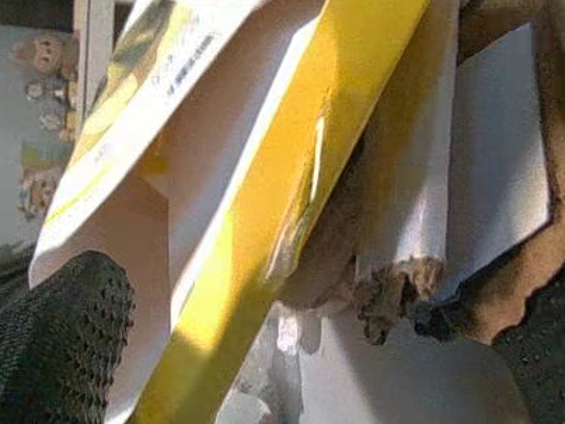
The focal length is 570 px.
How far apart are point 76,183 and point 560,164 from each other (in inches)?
4.61

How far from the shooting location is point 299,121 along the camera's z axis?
90 millimetres

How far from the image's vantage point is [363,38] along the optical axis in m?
0.083

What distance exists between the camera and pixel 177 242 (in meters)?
0.140

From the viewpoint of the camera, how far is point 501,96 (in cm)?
10.5

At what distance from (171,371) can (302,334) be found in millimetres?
155

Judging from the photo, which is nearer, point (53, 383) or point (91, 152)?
point (53, 383)

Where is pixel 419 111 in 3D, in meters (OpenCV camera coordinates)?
(0.023, -0.017, 0.098)

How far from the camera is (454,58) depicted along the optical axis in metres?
0.100

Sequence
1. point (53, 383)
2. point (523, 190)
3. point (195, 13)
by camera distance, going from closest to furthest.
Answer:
point (53, 383) < point (523, 190) < point (195, 13)

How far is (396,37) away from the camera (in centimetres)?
8.2

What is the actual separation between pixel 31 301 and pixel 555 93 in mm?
91

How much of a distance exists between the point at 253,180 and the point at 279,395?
7.25 inches

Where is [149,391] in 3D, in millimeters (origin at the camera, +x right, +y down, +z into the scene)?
(-21, 29, 90)

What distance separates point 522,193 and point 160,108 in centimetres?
8.0

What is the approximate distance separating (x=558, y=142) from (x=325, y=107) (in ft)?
0.132

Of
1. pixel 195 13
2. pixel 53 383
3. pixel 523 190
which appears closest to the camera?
pixel 53 383

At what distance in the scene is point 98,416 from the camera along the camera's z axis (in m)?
0.086

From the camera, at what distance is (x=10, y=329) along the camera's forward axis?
0.238 ft

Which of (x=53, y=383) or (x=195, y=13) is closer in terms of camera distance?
(x=53, y=383)

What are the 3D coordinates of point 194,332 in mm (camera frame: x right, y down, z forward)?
(-14, 19, 89)

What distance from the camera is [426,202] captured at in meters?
0.093
